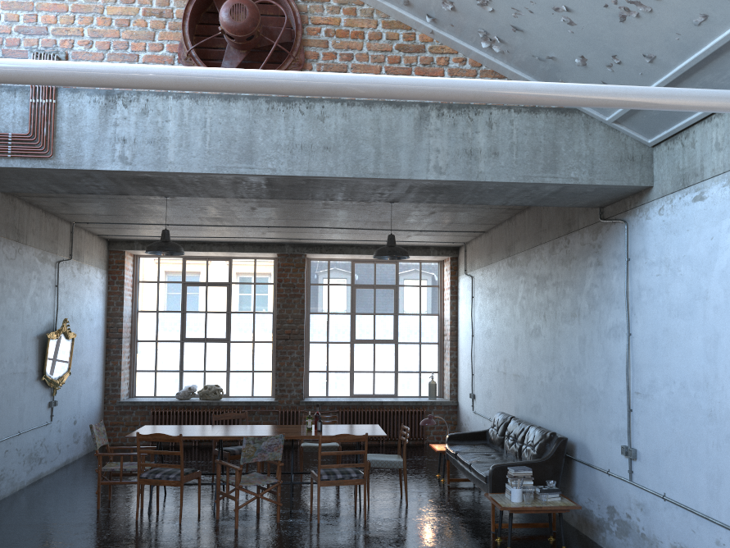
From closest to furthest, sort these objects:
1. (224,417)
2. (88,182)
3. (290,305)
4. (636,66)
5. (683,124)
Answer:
(636,66) < (683,124) < (88,182) < (224,417) < (290,305)

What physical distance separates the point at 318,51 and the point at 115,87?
3670 mm

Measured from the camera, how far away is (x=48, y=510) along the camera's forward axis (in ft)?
28.4

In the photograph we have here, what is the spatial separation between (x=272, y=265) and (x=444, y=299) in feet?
12.0

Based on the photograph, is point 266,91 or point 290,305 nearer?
point 266,91

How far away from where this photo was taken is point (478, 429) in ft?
41.4

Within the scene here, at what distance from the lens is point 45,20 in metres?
6.12

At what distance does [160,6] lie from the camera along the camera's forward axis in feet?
20.4

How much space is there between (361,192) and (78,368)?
7.69 m

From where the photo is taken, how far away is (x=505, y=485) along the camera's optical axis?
306 inches

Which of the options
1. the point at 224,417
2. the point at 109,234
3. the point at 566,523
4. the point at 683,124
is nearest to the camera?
the point at 683,124

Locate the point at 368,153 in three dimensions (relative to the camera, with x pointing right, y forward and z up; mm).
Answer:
(28, 6132, 1009)

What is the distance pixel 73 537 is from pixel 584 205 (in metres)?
6.23

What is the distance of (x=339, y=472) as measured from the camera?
329 inches

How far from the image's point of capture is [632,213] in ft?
22.1

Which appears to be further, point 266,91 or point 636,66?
point 636,66

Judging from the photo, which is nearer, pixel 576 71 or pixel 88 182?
pixel 576 71

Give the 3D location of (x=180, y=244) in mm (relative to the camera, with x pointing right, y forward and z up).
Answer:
(-3559, 14125, 576)

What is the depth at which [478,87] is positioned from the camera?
293 centimetres

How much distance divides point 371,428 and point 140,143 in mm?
5022

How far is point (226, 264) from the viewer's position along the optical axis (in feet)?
49.3

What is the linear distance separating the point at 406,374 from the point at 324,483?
23.2 ft

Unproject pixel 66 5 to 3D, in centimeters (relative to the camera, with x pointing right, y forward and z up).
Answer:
(-248, 614, 223)
